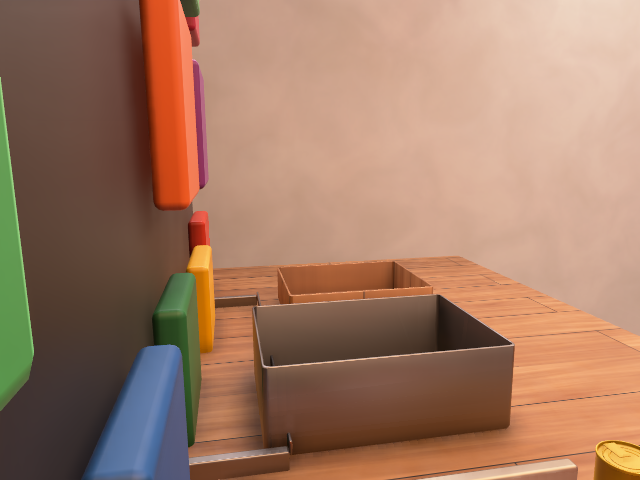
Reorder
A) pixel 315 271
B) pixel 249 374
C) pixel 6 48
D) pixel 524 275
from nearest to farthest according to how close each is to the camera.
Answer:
pixel 6 48 < pixel 249 374 < pixel 315 271 < pixel 524 275

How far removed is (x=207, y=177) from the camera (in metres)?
1.082

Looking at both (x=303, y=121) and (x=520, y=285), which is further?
(x=303, y=121)

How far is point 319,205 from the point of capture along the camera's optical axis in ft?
7.265

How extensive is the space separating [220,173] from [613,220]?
6.528 feet

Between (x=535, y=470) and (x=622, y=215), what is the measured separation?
2.607 metres

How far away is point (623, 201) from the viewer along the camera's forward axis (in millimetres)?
2505

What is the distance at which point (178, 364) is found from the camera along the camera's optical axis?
47.2 centimetres

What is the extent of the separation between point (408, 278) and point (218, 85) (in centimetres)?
125.1

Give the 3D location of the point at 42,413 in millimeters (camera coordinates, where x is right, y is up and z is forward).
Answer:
(-163, -102, 287)

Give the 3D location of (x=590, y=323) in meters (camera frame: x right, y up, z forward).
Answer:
(0.631, -0.195, 1.140)

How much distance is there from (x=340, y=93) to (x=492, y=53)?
0.739m

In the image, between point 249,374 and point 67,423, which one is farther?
point 249,374

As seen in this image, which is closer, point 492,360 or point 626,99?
point 492,360

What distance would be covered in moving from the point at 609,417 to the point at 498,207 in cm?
174.8

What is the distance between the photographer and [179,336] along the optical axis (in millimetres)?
647

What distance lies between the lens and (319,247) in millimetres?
2249

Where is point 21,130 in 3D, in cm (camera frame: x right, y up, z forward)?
(-16.8, 6.2, 27.5)

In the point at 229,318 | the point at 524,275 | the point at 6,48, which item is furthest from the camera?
the point at 524,275

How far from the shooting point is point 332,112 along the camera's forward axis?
215.3cm

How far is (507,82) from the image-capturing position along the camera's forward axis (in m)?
2.278

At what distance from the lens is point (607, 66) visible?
2358mm

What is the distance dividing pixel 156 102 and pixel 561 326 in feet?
3.258
